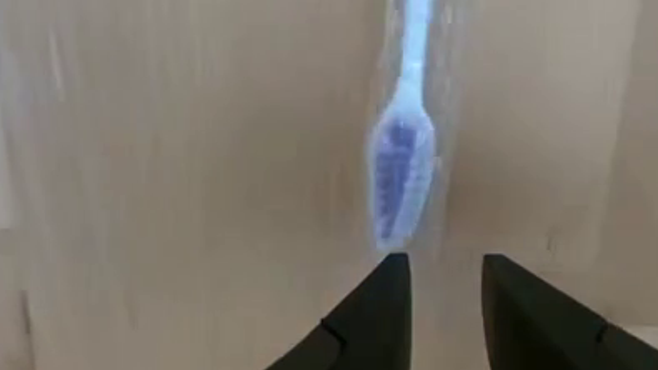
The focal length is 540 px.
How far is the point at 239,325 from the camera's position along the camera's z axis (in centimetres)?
13.5

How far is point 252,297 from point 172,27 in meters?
0.06

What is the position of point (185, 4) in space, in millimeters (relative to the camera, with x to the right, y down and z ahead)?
(-29, -38, 118)

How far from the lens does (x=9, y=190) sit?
13.4cm

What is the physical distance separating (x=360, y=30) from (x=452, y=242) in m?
0.05

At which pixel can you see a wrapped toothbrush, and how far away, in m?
(407, 140), 0.118 m

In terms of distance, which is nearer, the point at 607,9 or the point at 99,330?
the point at 607,9

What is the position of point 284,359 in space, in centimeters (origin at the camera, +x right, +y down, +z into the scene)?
(-0.5, 2.1, 6.6)

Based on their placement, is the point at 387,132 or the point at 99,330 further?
the point at 99,330

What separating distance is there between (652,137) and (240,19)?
9.3 cm

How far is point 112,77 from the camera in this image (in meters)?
0.12

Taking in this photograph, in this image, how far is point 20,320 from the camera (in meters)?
0.14

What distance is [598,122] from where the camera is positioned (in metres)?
0.11

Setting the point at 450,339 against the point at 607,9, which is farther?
the point at 450,339

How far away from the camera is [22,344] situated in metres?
0.14

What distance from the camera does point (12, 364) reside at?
14.7 cm

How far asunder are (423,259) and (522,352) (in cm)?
4.7

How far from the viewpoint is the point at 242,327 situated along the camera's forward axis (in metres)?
0.14
